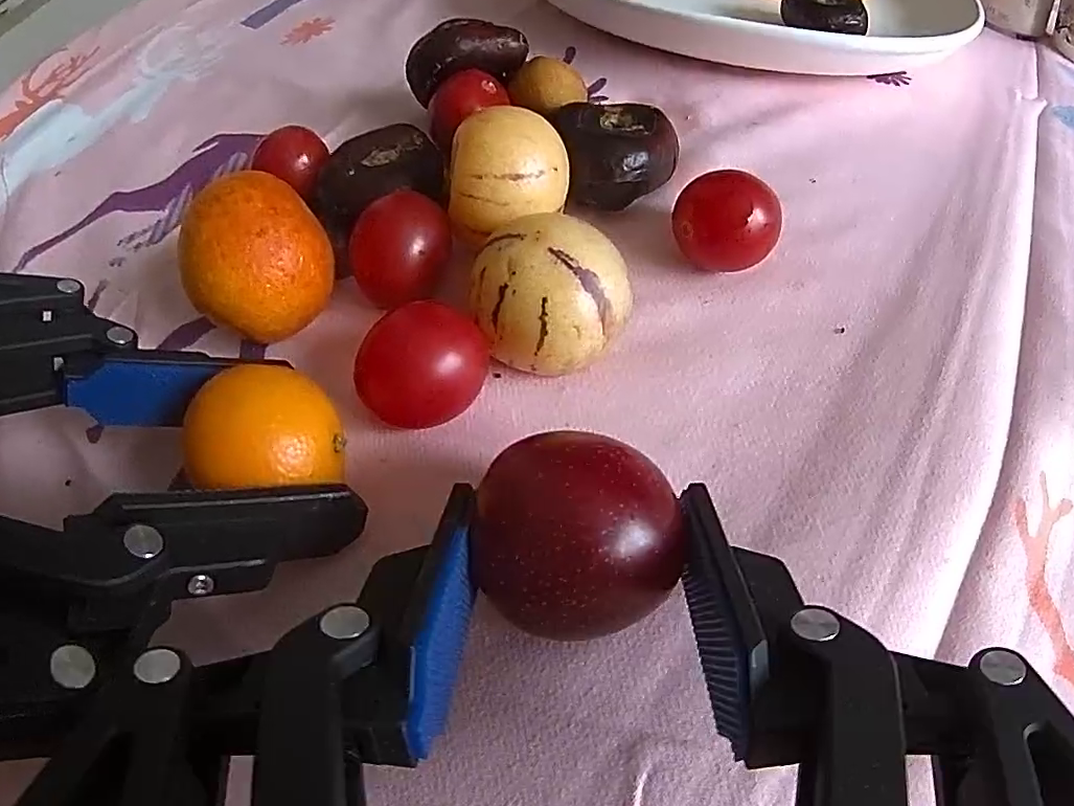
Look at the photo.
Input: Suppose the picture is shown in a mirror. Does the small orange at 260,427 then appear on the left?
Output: No.
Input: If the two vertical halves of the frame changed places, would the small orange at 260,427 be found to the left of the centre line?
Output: No.
